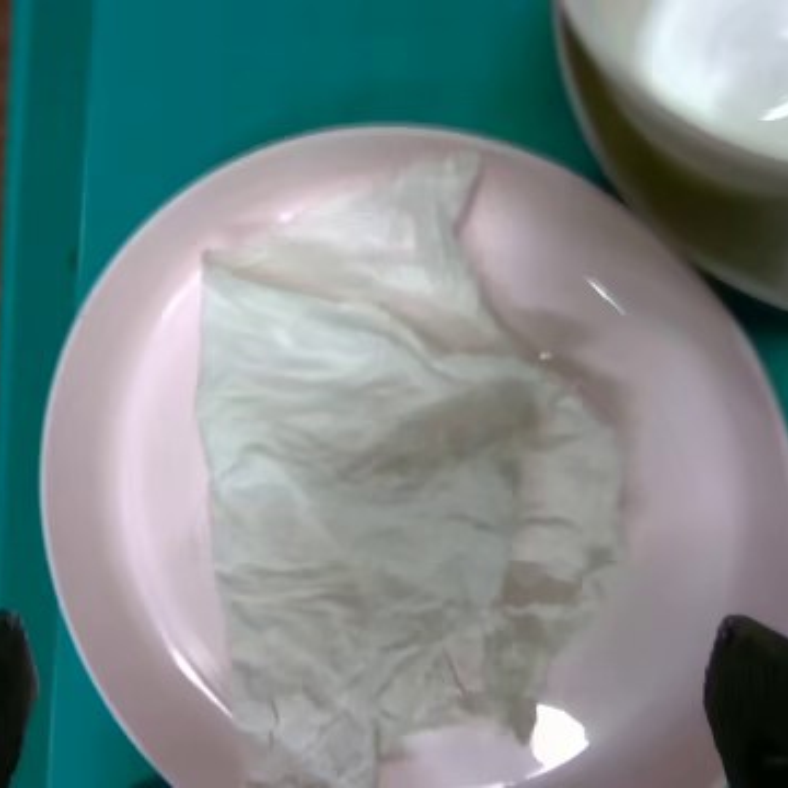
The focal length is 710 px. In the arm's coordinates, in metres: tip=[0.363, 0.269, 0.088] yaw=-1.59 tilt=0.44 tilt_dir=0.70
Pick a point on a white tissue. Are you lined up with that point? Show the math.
White tissue: pixel (412, 460)
Going straight down, the gripper lands at: (462, 509)
Gap right in the picture ≈ -0.012 m
Gap up in the picture ≈ 0.012 m
Picture right, in the arm's axes = (cos(yaw), sin(yaw)) = (cos(-1.59), sin(-1.59)) = (-0.019, -1.000)
Picture up, in the arm's axes = (-sin(yaw), cos(yaw)) = (1.000, -0.019)
Move = gap right × picture right + gap up × picture up = -0.012 × (-0.019, -1.000) + 0.012 × (1.000, -0.019) = (0.012, 0.012) m
New position = tip + move = (0.363, 0.269) + (0.012, 0.012) = (0.375, 0.281) m
Length of the move = √(0.012² + 0.012²) = 0.017 m
Lined up (within 0.02 m)? 0.017 < 0.02, so yes
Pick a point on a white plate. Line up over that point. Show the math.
White plate: pixel (651, 342)
Going straight down, the gripper lands at: (462, 509)
Gap right in the picture ≈ 0.040 m
Gap up in the picture ≈ 0.040 m
Picture right, in the arm's axes = (cos(yaw), sin(yaw)) = (cos(-1.59), sin(-1.59)) = (-0.019, -1.000)
Picture up, in the arm's axes = (-sin(yaw), cos(yaw)) = (1.000, -0.019)
Move = gap right × picture right + gap up × picture up = 0.040 × (-0.019, -1.000) + 0.040 × (1.000, -0.019) = (0.039, -0.041) m
New position = tip + move = (0.363, 0.269) + (0.039, -0.041) = (0.402, 0.228) m
Length of the move = √(0.039² + (-0.041)²) = 0.057 m
Lined up to begin with (within 0.02 m)? 0.057 ≥ 0.02, so no
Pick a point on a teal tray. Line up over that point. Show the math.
Teal tray: pixel (160, 86)
Going straight down, the gripper lands at: (462, 509)
Gap right in the picture ≈ -0.090 m
Gap up in the picture ≈ 0.110 m
Picture right, in the arm's axes = (cos(yaw), sin(yaw)) = (cos(-1.59), sin(-1.59)) = (-0.019, -1.000)
Picture up, in the arm's axes = (-sin(yaw), cos(yaw)) = (1.000, -0.019)
Move = gap right × picture right + gap up × picture up = -0.090 × (-0.019, -1.000) + 0.110 × (1.000, -0.019) = (0.112, 0.088) m
New position = tip + move = (0.363, 0.269) + (0.112, 0.088) = (0.475, 0.357) m
Length of the move = √(0.112² + 0.088²) = 0.142 m
Lined up to begin with (within 0.02 m)? 0.142 ≥ 0.02, so no
